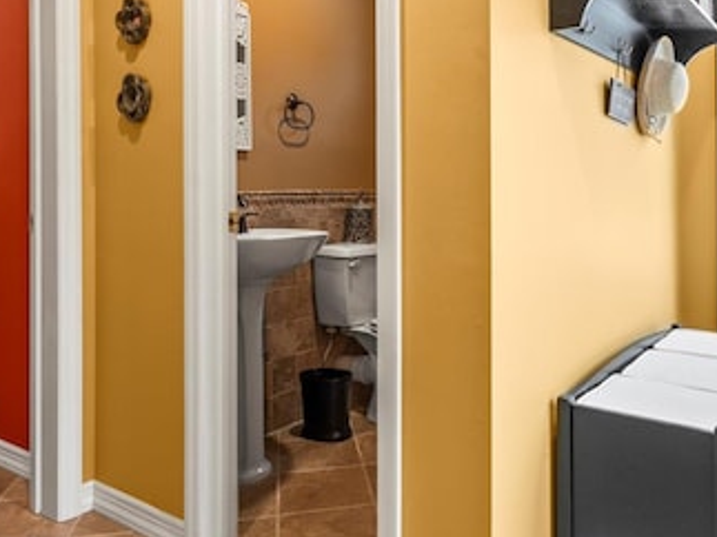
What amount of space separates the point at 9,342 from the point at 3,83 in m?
0.99

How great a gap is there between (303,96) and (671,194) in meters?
1.87

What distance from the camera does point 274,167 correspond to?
10.5 feet

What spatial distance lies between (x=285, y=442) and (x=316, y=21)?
213 cm

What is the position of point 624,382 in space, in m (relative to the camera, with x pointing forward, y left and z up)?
(1.76, -0.74, -0.31)

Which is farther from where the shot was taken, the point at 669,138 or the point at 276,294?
the point at 276,294

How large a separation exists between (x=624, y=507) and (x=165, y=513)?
4.63 feet

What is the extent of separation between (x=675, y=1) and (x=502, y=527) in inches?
62.0

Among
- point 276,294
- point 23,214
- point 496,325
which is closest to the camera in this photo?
point 496,325

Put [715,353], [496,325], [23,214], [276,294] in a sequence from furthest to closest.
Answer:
[276,294] > [23,214] > [715,353] > [496,325]

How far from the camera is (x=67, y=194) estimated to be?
2282 mm

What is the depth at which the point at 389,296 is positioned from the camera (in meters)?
1.56

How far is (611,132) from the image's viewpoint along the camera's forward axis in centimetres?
202

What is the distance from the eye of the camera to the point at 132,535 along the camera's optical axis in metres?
2.29

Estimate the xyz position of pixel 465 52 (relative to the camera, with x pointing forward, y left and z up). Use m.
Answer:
(1.39, -0.24, 0.48)

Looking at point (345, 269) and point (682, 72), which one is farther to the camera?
point (345, 269)

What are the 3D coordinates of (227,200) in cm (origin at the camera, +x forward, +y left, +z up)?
(208, 40, 22)

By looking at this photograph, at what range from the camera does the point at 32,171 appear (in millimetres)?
2357

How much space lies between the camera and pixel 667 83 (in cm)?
219

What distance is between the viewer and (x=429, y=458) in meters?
1.55

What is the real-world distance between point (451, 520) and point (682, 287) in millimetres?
1881

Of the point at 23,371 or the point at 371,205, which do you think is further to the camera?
the point at 371,205

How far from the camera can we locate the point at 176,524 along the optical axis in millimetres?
2170
